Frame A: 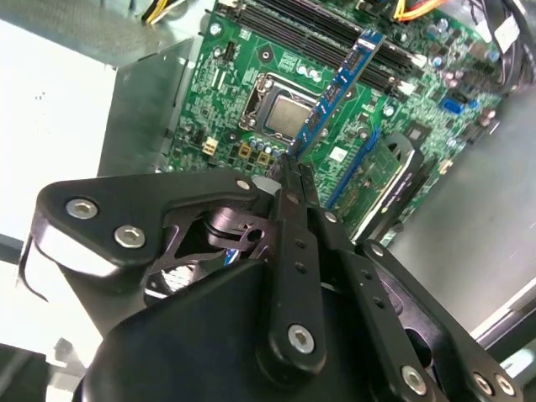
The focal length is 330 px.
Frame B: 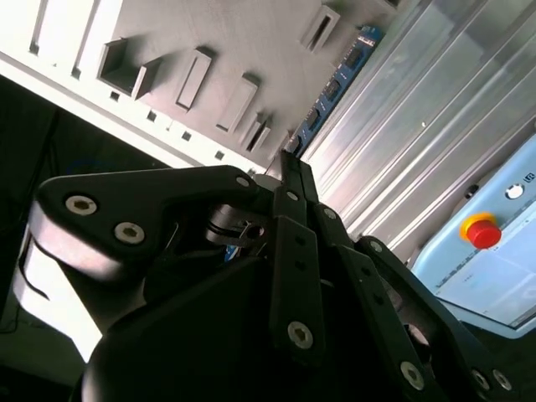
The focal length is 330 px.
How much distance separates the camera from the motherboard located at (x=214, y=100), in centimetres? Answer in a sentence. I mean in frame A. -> The camera sees the motherboard located at (x=214, y=100) at a depth of 28.5 centimeters.
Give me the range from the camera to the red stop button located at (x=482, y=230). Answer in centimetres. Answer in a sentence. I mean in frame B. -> Along the camera's viewing axis, the red stop button located at (x=482, y=230) is 32.6 centimeters out.
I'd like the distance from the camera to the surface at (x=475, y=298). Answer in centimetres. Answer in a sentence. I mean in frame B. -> The range from the camera to the surface at (x=475, y=298) is 40.9 centimeters.
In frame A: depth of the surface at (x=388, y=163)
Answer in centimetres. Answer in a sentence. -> Measured from the camera, the surface at (x=388, y=163) is 24.9 centimeters away.
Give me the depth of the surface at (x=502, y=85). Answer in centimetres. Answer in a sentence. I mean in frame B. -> The camera's distance to the surface at (x=502, y=85) comes out to 31.3 centimeters.
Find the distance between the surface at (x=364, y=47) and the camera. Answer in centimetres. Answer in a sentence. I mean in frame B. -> The surface at (x=364, y=47) has a depth from the camera of 15.8 centimeters.
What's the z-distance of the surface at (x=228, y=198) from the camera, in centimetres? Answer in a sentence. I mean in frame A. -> The distance between the lens and the surface at (x=228, y=198) is 10.9 centimeters.
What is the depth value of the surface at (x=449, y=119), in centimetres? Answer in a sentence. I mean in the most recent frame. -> Measured from the camera, the surface at (x=449, y=119) is 33.1 centimeters away.
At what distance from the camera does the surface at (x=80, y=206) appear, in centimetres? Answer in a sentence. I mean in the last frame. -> The range from the camera to the surface at (x=80, y=206) is 7.4 centimeters.
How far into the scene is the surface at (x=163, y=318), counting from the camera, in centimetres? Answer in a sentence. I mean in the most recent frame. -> The surface at (x=163, y=318) sits 6.4 centimeters from the camera.
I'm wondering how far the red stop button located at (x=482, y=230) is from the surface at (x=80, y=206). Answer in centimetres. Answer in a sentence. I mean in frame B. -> The segment joining the surface at (x=80, y=206) and the red stop button located at (x=482, y=230) has a length of 36.1 centimeters.
